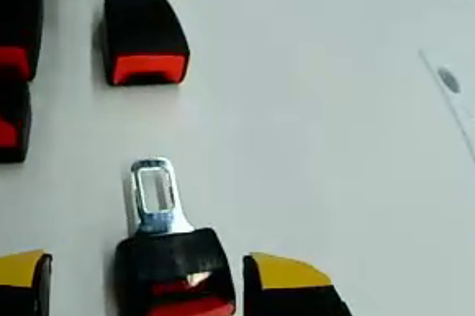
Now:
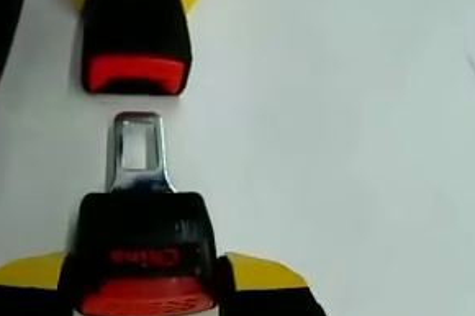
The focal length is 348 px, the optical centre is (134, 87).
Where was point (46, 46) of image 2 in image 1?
[68, 51]
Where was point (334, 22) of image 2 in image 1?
[297, 24]
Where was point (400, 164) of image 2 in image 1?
[360, 133]
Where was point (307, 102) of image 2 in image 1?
[278, 87]
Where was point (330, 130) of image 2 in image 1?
[298, 107]
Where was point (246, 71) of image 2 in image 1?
[228, 65]
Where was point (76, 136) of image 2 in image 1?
[103, 119]
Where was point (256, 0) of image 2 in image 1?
[231, 10]
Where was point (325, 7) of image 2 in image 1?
[288, 12]
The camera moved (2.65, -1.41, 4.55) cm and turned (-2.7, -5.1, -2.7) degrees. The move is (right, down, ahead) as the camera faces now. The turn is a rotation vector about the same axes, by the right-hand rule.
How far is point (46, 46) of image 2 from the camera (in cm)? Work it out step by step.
Same point in image 1: (68, 51)
Lens distortion: small
Without the rotation = (68, 51) rotated by (2.7, 5.1, 2.7) degrees = (101, 33)
Shift in x = 101 - 46 = 55 px
Pixels from centre = 101 - 134 = -33 px
Depth = (focal length * move right - pixels from centre * move ahead) / shift = (348 * 2.65 - (-33) * 4.55) / 55 = (922.2 - (-150.15)) / 55 = 1072.35 / 55 = 19.5 cm
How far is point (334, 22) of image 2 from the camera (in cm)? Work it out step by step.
Same point in image 1: (297, 24)
Lens distortion: too large to triangulate
Depth: about 22.7 cm
